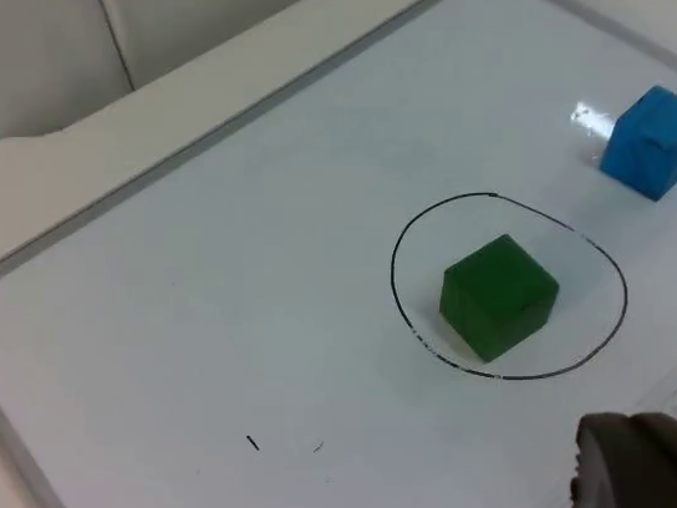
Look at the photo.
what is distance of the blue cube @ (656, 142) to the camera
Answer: Close to 52.5 centimeters.
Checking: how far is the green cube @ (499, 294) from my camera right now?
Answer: I'd estimate 45.7 centimeters.
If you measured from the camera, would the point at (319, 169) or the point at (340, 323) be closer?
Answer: The point at (340, 323) is in front.
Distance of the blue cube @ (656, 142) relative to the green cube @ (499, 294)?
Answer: That's roughly 17.0 centimeters.
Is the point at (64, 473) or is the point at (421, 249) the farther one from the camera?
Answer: The point at (421, 249) is deeper.
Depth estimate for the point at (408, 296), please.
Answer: Looks like 52.1 centimeters.
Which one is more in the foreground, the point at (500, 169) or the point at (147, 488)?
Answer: The point at (147, 488), it seems.
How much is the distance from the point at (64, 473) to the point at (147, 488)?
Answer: Straight line: 5.4 centimeters.
